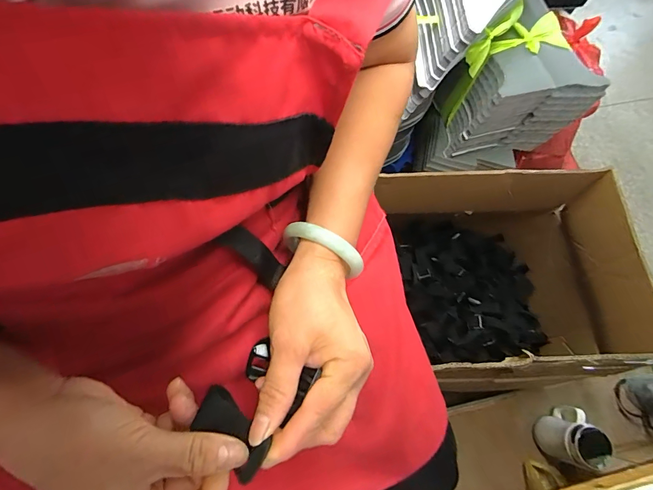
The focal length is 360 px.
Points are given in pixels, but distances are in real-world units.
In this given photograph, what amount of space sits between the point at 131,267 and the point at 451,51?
0.54 meters

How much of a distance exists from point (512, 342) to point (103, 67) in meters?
0.85

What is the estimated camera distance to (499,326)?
31.72 inches

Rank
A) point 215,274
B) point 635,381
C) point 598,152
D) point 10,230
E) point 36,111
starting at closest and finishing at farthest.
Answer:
point 36,111 → point 10,230 → point 215,274 → point 635,381 → point 598,152

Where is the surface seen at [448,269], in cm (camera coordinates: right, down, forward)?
(29.5, 5.9, 89.3)

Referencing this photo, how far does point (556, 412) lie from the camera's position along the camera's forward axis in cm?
82.5

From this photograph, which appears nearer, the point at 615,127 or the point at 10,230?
the point at 10,230

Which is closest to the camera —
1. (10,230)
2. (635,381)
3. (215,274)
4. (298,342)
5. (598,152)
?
(10,230)

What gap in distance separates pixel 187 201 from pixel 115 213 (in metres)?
0.04

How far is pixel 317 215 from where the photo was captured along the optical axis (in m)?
0.28

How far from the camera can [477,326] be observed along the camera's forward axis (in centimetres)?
80.4

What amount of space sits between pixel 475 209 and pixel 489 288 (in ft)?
0.63

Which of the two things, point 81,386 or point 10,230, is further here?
point 81,386

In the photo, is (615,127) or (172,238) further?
(615,127)

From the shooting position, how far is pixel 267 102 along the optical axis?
19.1 cm

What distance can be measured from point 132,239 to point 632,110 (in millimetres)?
1731

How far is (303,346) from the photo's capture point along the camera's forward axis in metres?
0.23

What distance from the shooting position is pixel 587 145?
4.368 feet

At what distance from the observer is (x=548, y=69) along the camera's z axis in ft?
2.33

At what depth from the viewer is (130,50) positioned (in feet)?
0.47

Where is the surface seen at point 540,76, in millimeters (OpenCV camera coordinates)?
(418, -331, 708)

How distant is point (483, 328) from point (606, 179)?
1.232ft

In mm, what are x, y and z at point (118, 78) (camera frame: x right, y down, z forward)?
(-87, -70, 148)
